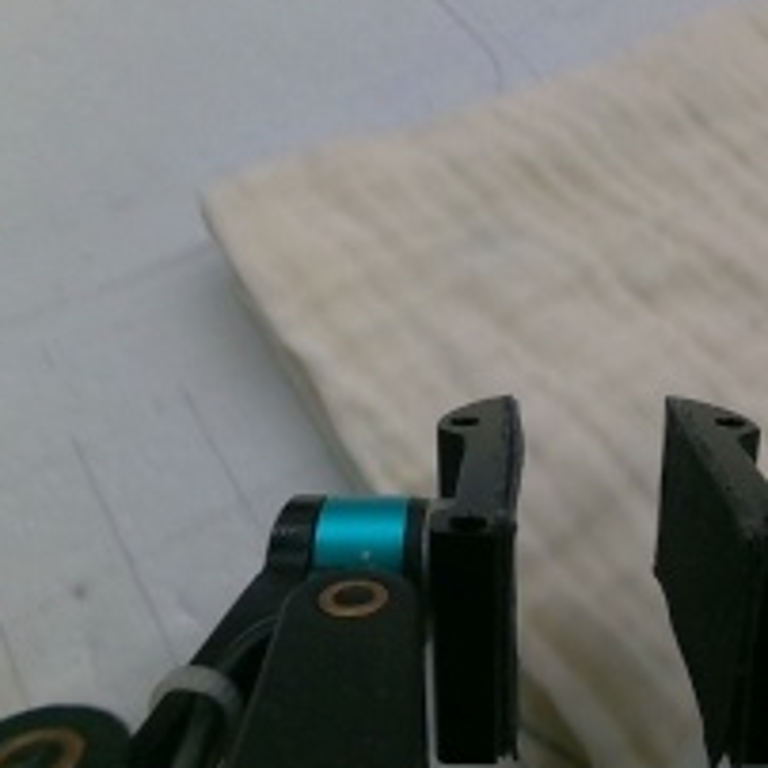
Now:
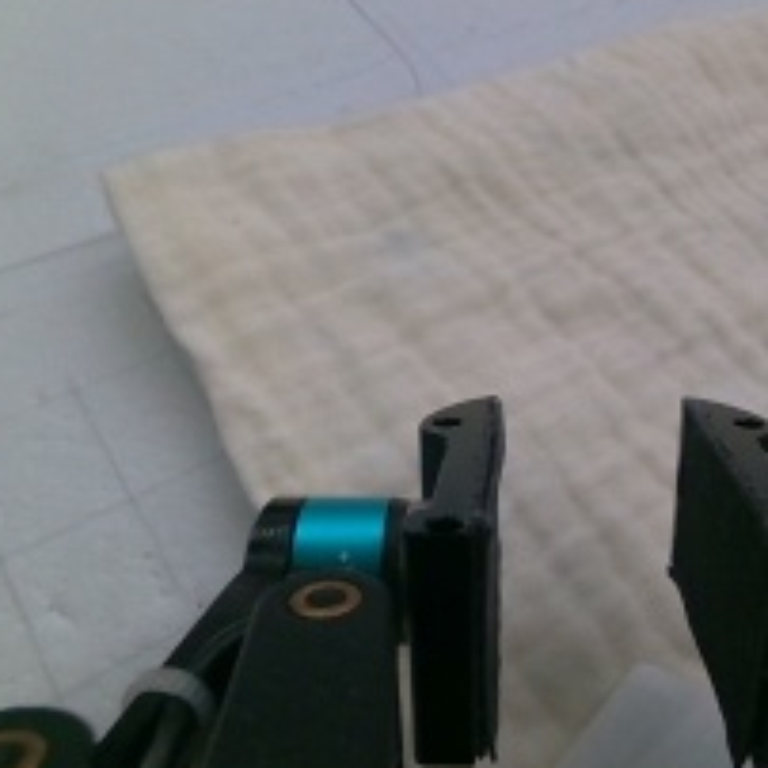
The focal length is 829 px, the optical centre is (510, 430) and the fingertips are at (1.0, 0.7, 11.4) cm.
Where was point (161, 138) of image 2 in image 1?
[256, 145]
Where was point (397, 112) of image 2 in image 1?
[469, 111]
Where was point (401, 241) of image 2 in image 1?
[485, 233]
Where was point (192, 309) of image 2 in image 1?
[296, 315]
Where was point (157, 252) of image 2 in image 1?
[257, 264]
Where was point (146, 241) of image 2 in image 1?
[245, 254]
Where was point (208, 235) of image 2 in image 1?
[303, 244]
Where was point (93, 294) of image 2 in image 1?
[201, 303]
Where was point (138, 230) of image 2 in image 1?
[237, 244]
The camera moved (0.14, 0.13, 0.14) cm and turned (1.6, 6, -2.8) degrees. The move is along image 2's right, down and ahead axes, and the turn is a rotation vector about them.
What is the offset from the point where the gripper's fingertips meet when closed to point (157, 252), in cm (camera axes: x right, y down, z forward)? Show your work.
In image 1: (257, 264)
Lens distortion: small, but the shift is too small to rely on once the turn is undone
Depth by eye ≈ 14.5 cm
Right of the camera = (x − centre x) × depth / focal length = (157 − 510) × 14.5 / 829 = -6.2 cm
Down from the camera = (y − centre y) × depth / focal length = (252 − 430) × 14.5 / 829 = -3.1 cm
From the fingertips = (right, down, depth) − fingertips = (-6.2, -3.1, 14.5) − (1.0, 0.7, 11.4) = (-7.2, -3.8, 3.1) cm
Is that point where the fingertips would close? no
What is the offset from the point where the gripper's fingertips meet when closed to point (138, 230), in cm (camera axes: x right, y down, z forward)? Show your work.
In image 1: (237, 244)
Lens distortion: small, but the shift is too small to rely on once the turn is undone
Depth by eye ≈ 14.6 cm
Right of the camera = (x − centre x) × depth / focal length = (138 − 510) × 14.6 / 829 = -6.6 cm
Down from the camera = (y − centre y) × depth / focal length = (230 − 430) × 14.6 / 829 = -3.5 cm
From the fingertips = (right, down, depth) − fingertips = (-6.6, -3.5, 14.6) − (1.0, 0.7, 11.4) = (-7.6, -4.2, 3.2) cm
Is that point where the fingertips would close? no
